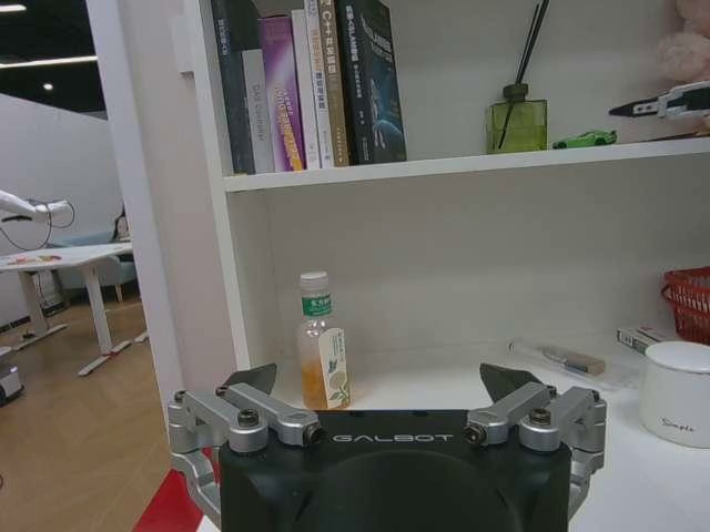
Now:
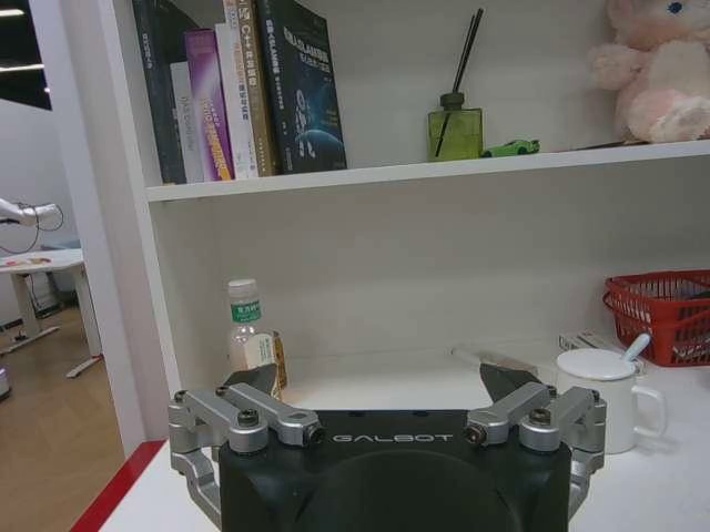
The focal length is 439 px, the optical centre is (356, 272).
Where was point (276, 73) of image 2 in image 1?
[355, 61]
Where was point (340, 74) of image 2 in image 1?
[402, 65]
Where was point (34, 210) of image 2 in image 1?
[47, 206]
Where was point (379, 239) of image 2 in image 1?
[436, 233]
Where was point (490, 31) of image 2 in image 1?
[554, 22]
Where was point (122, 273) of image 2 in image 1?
[172, 267]
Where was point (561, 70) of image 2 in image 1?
[625, 61]
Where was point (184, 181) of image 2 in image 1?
[254, 171]
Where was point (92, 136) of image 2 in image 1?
[145, 127]
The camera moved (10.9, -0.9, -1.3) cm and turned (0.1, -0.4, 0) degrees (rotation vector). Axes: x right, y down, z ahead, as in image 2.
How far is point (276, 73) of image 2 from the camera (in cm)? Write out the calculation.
Same point in image 1: (355, 61)
Lens distortion: small
With the camera's turn undone = (355, 61) rotated by (-0.1, 0.4, 0) degrees = (358, 62)
Shift in x = 358 - 276 = 82 px
Pixels from centre = 358 - 356 = 2 px
Depth = (focal length * move right - pixels from centre * move ahead) / shift = (439 * 10.9 - 2 * (-1.3)) / 82 = (4785.1 - (-2.6)) / 82 = 4787.7 / 82 = 58.4 cm
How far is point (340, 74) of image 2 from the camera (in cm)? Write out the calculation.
Same point in image 1: (402, 65)
Lens distortion: small
With the camera's turn undone = (402, 65) rotated by (-0.1, 0.4, 0) degrees = (405, 66)
Shift in x = 405 - 340 = 65 px
Pixels from centre = 405 - 356 = 49 px
Depth = (focal length * move right - pixels from centre * move ahead) / shift = (439 * 10.9 - 49 * (-1.3)) / 65 = (4785.1 - (-63.7)) / 65 = 4848.8 / 65 = 74.6 cm
